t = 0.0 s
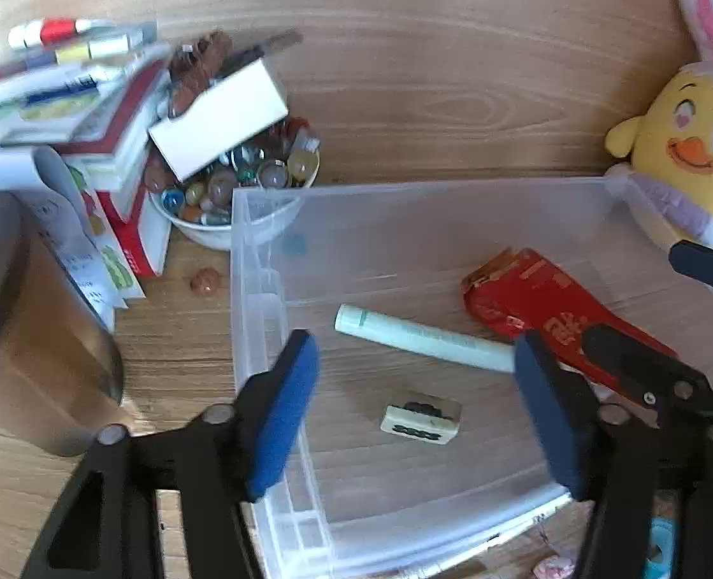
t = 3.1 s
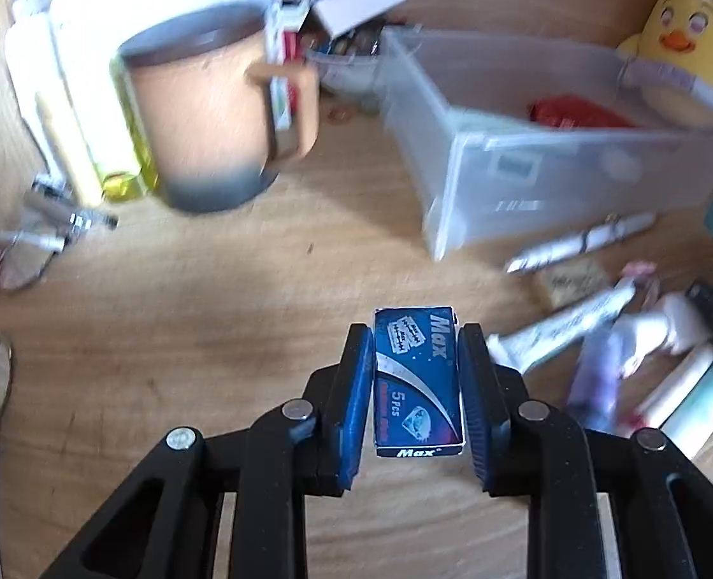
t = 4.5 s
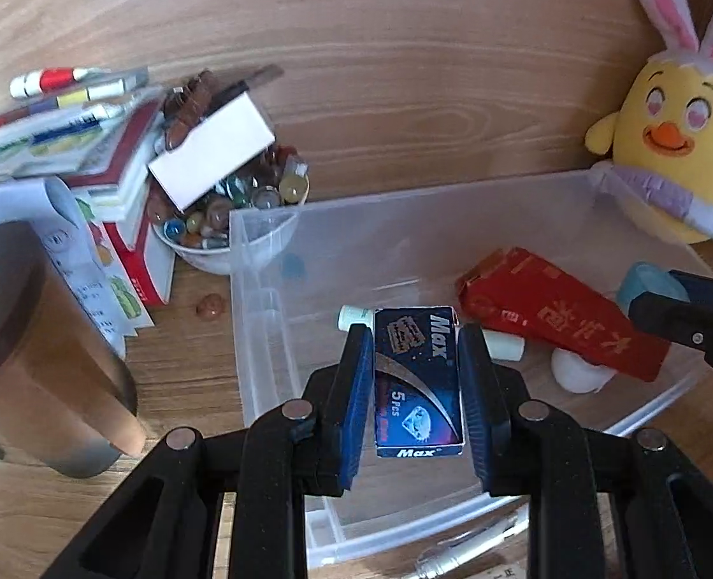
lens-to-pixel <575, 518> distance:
4.5 centimeters
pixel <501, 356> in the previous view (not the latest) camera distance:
16.5 centimeters
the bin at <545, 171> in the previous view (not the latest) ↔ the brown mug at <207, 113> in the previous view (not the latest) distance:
17.7 centimeters
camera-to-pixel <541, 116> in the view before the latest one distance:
27.0 centimeters
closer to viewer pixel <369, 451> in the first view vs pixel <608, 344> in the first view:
pixel <608, 344> in the first view
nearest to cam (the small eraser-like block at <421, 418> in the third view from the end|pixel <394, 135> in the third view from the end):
the small eraser-like block at <421, 418> in the third view from the end
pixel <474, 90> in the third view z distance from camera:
27.9 centimeters
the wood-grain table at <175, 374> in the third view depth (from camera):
21.9 centimeters
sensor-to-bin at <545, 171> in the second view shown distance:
17.3 centimeters
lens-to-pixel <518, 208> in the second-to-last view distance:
19.6 centimeters
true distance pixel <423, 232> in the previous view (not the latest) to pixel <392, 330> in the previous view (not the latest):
11.5 centimeters
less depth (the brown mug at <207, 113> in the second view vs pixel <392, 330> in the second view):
pixel <392, 330> in the second view
